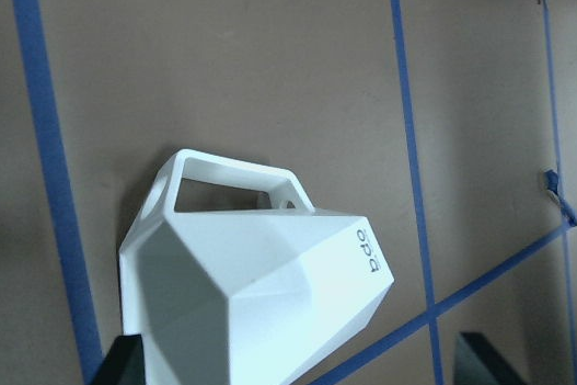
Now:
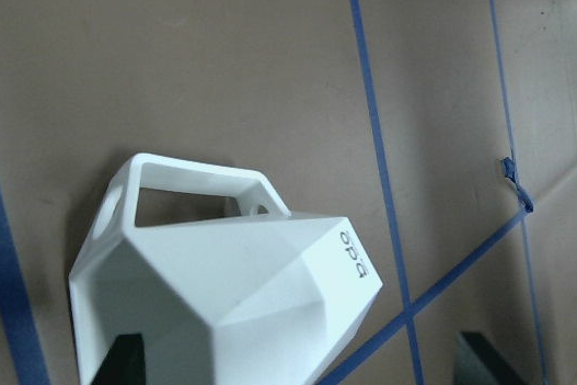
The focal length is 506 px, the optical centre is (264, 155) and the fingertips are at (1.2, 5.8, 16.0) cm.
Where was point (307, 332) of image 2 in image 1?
[314, 312]
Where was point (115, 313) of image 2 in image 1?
[155, 282]
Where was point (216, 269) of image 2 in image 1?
[238, 252]
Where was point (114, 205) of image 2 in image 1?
[160, 192]
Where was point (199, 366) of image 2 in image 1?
[217, 330]
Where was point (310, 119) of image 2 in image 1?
[344, 124]
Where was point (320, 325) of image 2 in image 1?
[326, 307]
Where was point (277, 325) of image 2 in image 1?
[287, 303]
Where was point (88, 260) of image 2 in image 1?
[135, 237]
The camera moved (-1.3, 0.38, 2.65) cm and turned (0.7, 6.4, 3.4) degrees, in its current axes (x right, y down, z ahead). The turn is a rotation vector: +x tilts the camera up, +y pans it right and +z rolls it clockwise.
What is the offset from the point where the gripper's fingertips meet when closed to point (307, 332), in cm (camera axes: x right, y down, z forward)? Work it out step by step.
Match in image 1: (314, 312)
Lens distortion: small
Without the rotation = (314, 312) rotated by (-0.7, -6.4, -3.4) degrees = (267, 316)
Disparity in x = 267 − 307 = -40 px
Pixels from centre = 267 − 264 = 3 px
Depth = (focal length × move right − pixels from centre × move ahead) / disparity = (506 × (-1.3) − 3 × 2.65) / (-40) = (-657.8 − 7.95) / (-40) = -665.75 / (-40) = 16.6 cm
Right of the camera = (x − centre x) × depth / focal length = (307 − 264) × 16.6 / 506 = 1.4 cm
Down from the camera = (y − centre y) × depth / focal length = (332 − 155) × 16.6 / 506 = 5.8 cm
From the fingertips = (right, down, depth) − fingertips = (1.4, 5.8, 16.6) − (1.2, 5.8, 16.0) = (0.2, 0.0, 0.6) cm
Between the fingers? maybe
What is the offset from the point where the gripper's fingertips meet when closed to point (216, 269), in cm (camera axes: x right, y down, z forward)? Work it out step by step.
Match in image 1: (238, 252)
Lens distortion: small
Without the rotation = (238, 252) rotated by (-0.7, -6.4, -3.4) degrees = (187, 263)
Disparity in x = 187 − 216 = -29 px
Pixels from centre = 187 − 264 = -77 px
Depth = (focal length × move right − pixels from centre × move ahead) / disparity = (506 × (-1.3) − (-77) × 2.65) / (-29) = (-657.8 − (-204.05)) / (-29) = -453.75 / (-29) = 15.6 cm
Right of the camera = (x − centre x) × depth / focal length = (216 − 264) × 15.6 / 506 = -1.5 cm
Down from the camera = (y − centre y) × depth / focal length = (269 − 155) × 15.6 / 506 = 3.5 cm
From the fingertips = (right, down, depth) − fingertips = (-1.5, 3.5, 15.6) − (1.2, 5.8, 16.0) = (-2.7, -2.3, -0.4) cm
Between the fingers? no
